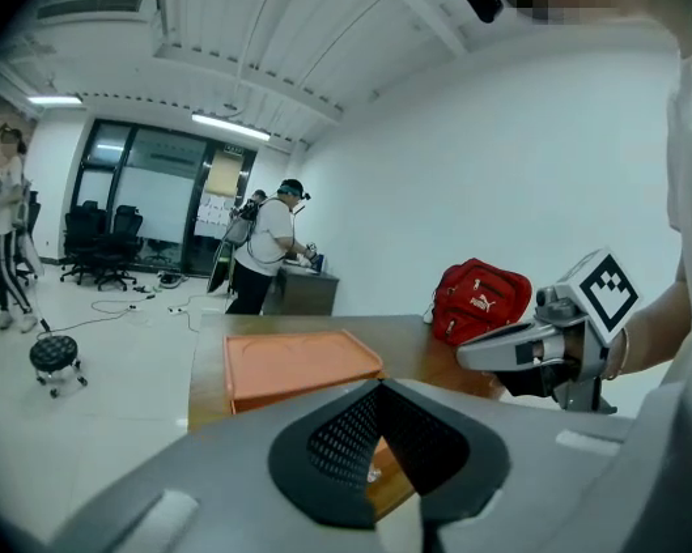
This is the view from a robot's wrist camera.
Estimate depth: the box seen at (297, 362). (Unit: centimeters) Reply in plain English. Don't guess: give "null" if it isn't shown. Somewhere near 28 centimetres.
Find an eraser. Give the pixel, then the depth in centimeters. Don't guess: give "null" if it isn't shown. null
